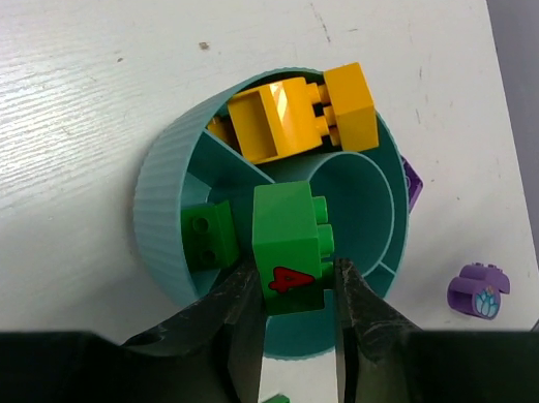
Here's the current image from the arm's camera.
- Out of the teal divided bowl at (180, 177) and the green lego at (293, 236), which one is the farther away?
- the teal divided bowl
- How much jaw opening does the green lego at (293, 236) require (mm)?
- 26 millimetres
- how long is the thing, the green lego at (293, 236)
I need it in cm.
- 4.4 centimetres
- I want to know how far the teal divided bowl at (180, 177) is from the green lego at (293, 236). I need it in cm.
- 6.6 centimetres
